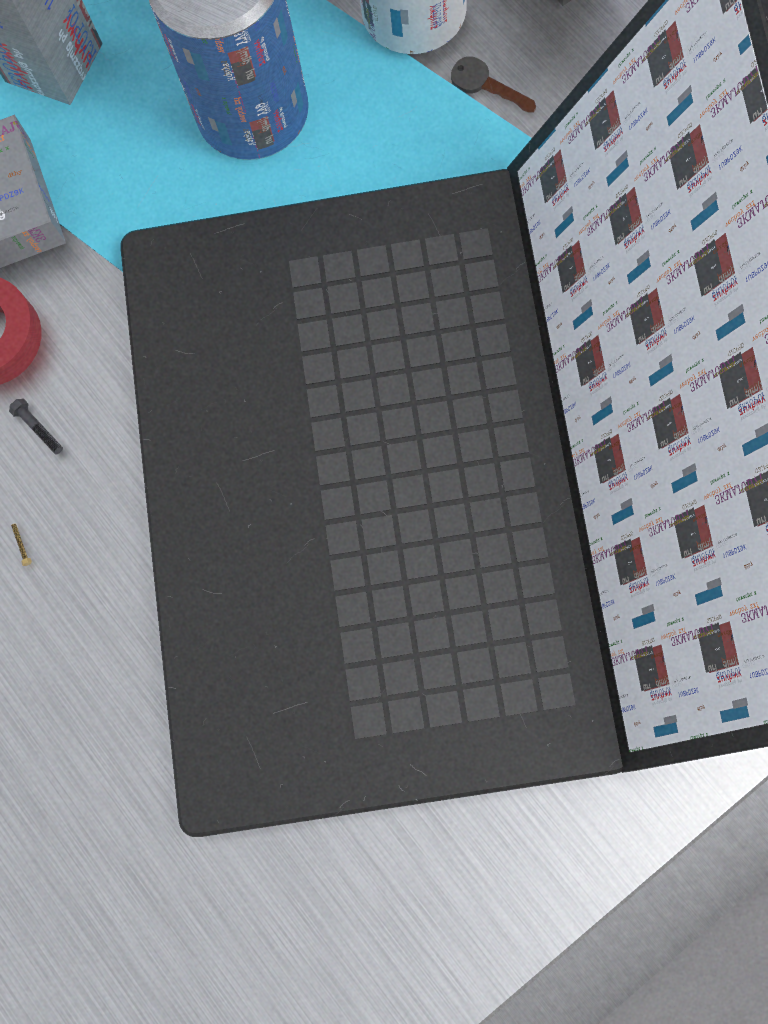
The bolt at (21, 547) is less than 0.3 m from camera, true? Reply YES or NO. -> NO
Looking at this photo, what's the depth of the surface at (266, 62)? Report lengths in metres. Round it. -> 0.63
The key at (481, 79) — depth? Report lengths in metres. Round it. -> 0.71
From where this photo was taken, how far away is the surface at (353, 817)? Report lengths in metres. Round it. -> 0.62
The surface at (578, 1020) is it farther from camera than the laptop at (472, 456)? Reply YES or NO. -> YES
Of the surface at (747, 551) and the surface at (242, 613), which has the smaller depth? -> surface at (747, 551)
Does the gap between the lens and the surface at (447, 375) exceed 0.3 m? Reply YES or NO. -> YES
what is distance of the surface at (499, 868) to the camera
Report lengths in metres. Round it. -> 0.61
